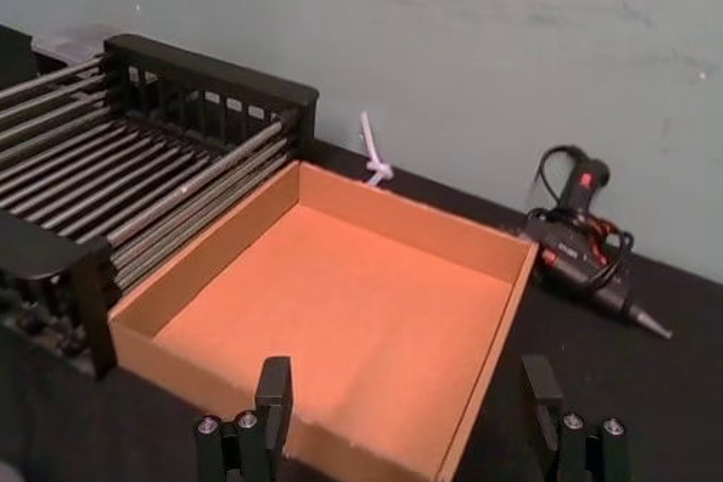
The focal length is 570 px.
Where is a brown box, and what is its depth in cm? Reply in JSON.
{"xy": [198, 284], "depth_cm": 37.0}
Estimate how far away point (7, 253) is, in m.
0.266
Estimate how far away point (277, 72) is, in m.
0.566
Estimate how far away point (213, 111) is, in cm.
51.4
